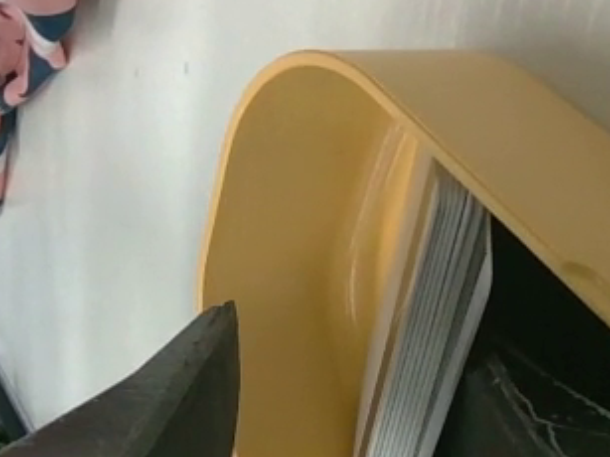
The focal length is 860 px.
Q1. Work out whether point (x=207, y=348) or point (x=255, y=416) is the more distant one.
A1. point (x=255, y=416)

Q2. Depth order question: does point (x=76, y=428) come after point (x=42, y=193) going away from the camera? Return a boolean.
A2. false

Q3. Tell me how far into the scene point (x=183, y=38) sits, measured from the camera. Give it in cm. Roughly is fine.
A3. 28 cm

